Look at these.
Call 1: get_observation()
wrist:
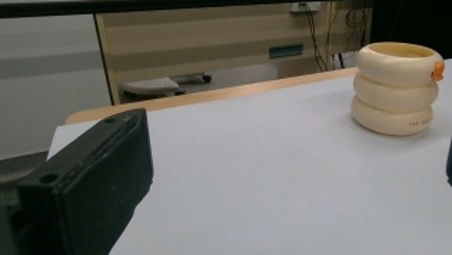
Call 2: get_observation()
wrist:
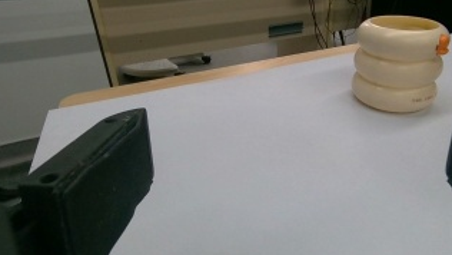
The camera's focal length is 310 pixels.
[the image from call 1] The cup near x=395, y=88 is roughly 9.8 centimetres across.
